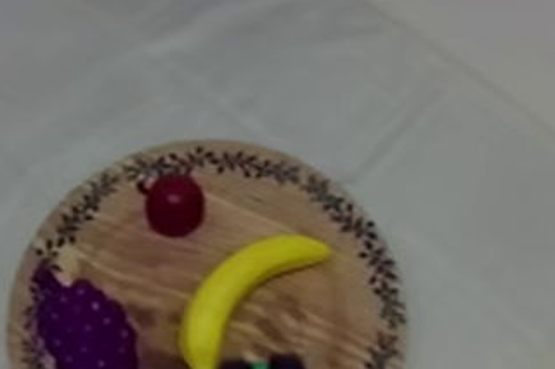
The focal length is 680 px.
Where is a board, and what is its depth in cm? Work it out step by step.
Position in the image: (365, 252)
Edge pixels: (8, 337), (395, 268)
Apparent size = √((395 − 8)² + (337 − 268)²) = 393 px
Physical size ≈ 30.8 cm
Depth = focal length × physical size ÷ apparent size = 680 × 30.8 ÷ 393 = 53.3 cm
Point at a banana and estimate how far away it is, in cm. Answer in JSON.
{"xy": [238, 293], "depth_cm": 49.3}
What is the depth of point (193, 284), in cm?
52.2
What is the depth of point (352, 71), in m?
0.623
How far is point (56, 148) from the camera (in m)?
0.563
